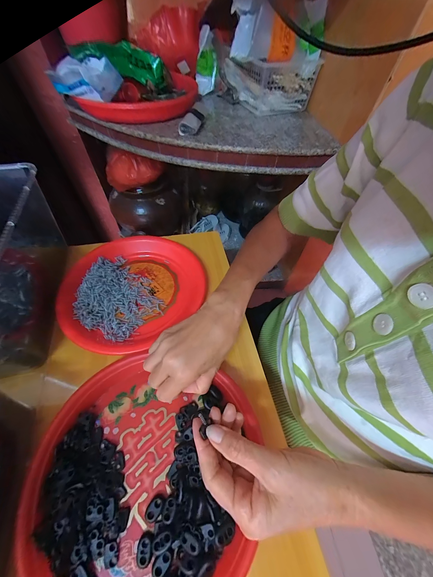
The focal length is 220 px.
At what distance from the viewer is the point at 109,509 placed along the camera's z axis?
0.219 metres

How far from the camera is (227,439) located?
19.0cm

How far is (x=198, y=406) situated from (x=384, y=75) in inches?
32.22

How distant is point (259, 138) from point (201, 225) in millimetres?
540

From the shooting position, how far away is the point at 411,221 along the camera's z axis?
0.163 m

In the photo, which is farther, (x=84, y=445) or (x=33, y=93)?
(x=33, y=93)

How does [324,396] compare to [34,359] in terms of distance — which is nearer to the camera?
[324,396]

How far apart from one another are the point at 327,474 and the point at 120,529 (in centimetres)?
21.2

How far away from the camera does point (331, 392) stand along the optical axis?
0.242 meters

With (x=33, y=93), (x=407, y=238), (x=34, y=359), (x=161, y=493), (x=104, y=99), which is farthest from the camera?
(x=33, y=93)

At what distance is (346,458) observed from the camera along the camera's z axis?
0.261 m

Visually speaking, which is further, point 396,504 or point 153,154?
point 153,154

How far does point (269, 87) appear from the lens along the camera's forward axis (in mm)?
596

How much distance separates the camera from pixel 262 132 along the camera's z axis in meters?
0.592

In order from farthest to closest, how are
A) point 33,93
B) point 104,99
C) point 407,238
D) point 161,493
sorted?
1. point 33,93
2. point 104,99
3. point 161,493
4. point 407,238

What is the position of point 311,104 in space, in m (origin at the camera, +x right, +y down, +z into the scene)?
(0.282, -0.551, 0.643)

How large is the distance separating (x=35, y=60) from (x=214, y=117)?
1.571ft

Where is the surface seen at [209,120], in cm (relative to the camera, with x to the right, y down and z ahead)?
(-2.1, -46.9, 60.2)

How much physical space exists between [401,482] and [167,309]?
1.078 feet

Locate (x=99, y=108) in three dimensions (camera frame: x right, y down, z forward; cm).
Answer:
(-27.6, -42.5, 50.8)

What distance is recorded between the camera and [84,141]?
0.718 m

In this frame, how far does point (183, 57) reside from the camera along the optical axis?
66.2 centimetres

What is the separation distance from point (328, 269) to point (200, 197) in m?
0.948
